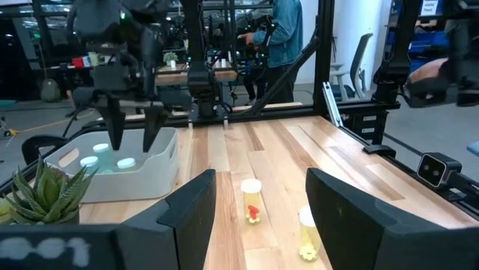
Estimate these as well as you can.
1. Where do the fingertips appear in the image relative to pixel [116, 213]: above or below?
Above.
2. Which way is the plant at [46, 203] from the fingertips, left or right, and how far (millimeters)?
Left by 237 millimeters.
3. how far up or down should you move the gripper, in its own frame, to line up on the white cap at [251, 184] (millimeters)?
Down by 114 millimeters.
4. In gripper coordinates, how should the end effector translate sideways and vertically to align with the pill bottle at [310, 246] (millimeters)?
Right by 73 millimeters; down by 167 millimeters.
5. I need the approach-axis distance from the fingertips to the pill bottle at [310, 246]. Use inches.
About 5.2 inches.
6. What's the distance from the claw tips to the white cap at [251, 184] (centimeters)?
About 21.9 centimeters.
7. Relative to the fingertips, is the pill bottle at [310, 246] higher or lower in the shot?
Lower.
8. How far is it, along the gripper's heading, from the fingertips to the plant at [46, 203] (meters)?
About 0.137 meters.
